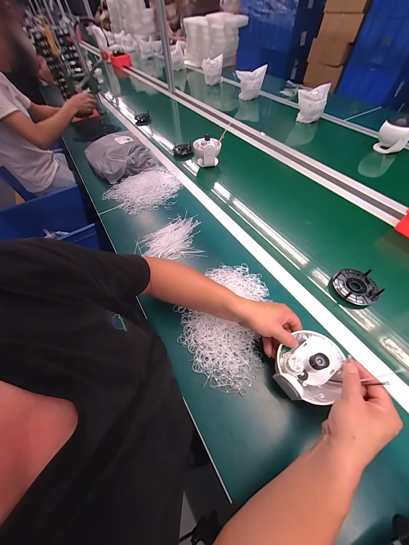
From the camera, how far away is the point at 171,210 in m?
0.713

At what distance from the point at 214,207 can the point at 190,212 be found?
0.116 meters

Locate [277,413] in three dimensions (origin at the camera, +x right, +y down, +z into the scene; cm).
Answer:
(13.9, 26.9, 37.2)

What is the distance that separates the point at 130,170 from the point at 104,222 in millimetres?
288

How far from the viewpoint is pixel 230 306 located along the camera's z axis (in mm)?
367

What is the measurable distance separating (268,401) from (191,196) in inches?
26.59

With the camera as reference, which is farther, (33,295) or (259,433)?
(259,433)

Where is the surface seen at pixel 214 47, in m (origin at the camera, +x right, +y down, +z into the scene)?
(0.088, -2.012, 1.755)

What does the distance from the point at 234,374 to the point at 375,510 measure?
276mm

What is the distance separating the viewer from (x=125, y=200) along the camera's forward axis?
2.458ft

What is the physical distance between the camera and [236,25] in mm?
1601

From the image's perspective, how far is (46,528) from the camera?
0.136 metres

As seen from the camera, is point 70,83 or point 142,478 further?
point 70,83

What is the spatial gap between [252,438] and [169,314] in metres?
0.297

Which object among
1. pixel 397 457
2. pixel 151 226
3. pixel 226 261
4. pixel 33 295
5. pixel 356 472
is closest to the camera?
pixel 33 295

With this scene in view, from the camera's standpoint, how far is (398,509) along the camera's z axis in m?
0.297

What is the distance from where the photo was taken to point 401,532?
274 mm

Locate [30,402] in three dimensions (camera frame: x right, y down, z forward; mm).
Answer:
(-146, 109, 165)

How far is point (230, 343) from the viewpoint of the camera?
0.429 m

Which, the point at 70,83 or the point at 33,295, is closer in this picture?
the point at 33,295

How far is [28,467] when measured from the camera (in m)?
0.147

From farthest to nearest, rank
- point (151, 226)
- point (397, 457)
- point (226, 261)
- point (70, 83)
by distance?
point (70, 83)
point (151, 226)
point (226, 261)
point (397, 457)

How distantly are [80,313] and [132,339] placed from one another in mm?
98
